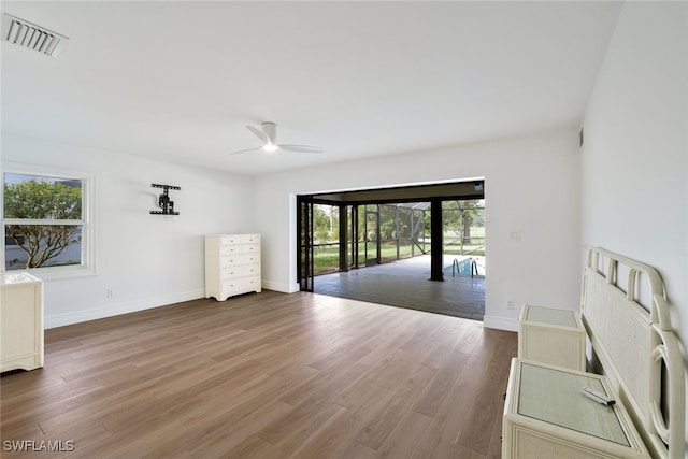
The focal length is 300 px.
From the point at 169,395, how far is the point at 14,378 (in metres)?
1.53

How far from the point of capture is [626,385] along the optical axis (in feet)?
4.19

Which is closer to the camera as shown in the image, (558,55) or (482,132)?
(558,55)

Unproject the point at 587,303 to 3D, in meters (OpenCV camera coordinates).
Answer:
(1.80, 0.55, 2.24)

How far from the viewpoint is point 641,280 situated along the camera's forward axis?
1.33m

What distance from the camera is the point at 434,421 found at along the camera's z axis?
204cm

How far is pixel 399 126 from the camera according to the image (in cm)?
334

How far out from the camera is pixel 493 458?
67.2 inches

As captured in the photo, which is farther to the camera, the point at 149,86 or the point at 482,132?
the point at 482,132

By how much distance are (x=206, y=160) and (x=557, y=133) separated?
4.99 m

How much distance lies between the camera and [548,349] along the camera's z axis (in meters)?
2.05

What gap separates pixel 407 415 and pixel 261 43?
2.62m

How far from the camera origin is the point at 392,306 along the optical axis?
498 cm

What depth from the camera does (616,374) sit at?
1.41 metres

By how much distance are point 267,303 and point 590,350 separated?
4319 mm

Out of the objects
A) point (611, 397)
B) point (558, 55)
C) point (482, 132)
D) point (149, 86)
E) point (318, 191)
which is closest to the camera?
point (611, 397)

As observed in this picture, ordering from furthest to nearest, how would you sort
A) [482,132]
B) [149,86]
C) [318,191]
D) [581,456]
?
[318,191] → [482,132] → [149,86] → [581,456]

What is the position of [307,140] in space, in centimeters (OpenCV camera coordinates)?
(-46, -113, 386)

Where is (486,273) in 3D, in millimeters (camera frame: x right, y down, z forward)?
(1864, 577, 3969)

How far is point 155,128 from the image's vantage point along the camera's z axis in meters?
3.39

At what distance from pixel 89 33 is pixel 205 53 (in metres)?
0.62

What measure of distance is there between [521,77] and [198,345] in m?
3.97

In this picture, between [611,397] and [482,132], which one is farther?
[482,132]
